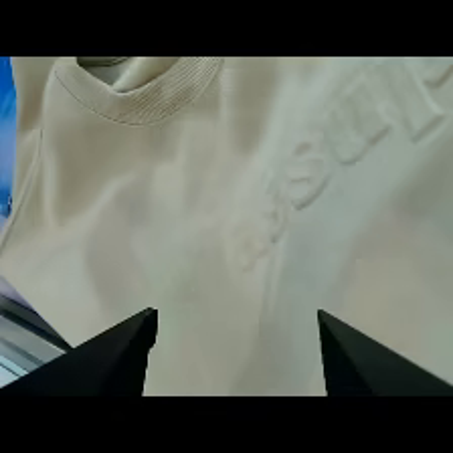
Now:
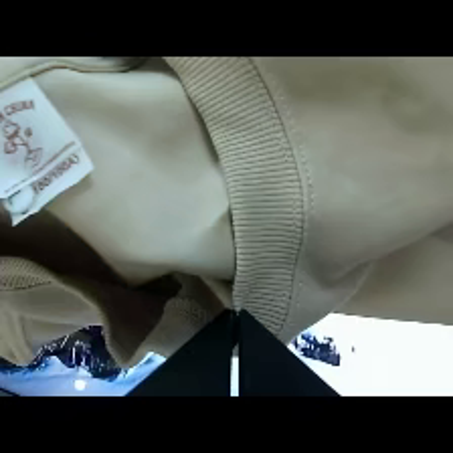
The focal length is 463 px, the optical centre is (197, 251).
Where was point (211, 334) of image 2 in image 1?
on the gripper
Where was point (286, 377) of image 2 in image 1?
on the gripper
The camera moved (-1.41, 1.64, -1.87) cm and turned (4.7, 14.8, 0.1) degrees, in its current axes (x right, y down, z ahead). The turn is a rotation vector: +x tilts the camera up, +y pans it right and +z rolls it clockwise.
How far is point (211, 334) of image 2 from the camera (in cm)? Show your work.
Same point in image 1: it moves with the camera, so can't triangulate
Depth by eye: about 13.9 cm
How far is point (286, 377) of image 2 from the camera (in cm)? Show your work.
Same point in image 1: it moves with the camera, so can't triangulate
Depth by eye: about 11.2 cm
